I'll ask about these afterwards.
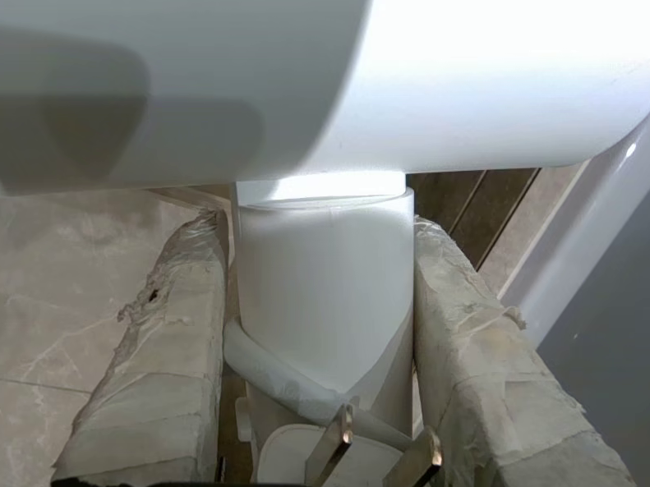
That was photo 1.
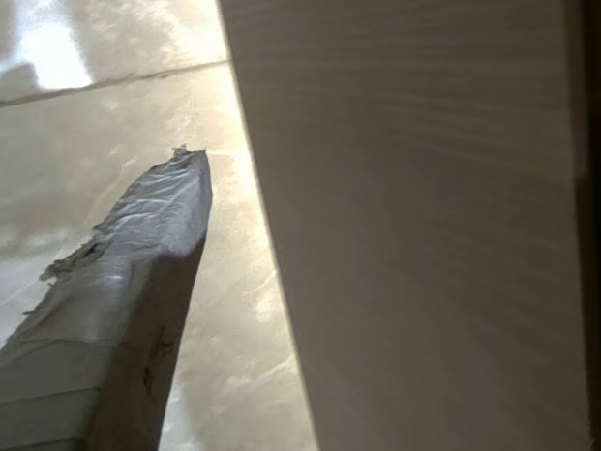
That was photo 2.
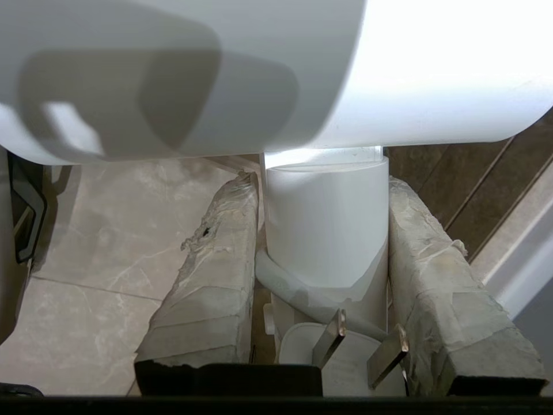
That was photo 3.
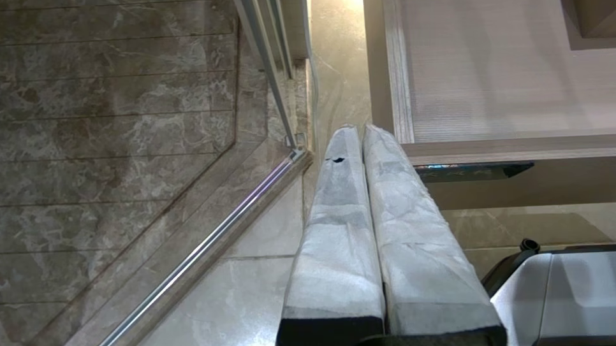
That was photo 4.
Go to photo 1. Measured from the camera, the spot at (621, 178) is 0.356 meters away.
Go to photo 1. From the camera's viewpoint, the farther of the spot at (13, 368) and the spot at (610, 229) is the spot at (13, 368).
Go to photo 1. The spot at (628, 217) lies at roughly 0.368 meters from the camera.
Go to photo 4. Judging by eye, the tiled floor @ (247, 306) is 0.409 meters from the camera.
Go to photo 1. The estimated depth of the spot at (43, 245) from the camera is 0.645 meters.
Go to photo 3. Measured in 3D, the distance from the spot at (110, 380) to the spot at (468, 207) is 0.855 meters.
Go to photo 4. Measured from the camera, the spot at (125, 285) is 0.404 meters away.
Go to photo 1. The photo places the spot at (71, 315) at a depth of 0.703 meters.
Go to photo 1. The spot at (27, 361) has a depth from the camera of 0.706 meters.
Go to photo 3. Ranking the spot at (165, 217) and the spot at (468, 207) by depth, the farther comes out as the spot at (165, 217).
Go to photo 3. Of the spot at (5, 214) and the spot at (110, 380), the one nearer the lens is the spot at (5, 214).
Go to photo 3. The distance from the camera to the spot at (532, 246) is 0.296 meters.
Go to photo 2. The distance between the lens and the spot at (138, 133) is 0.569 meters.
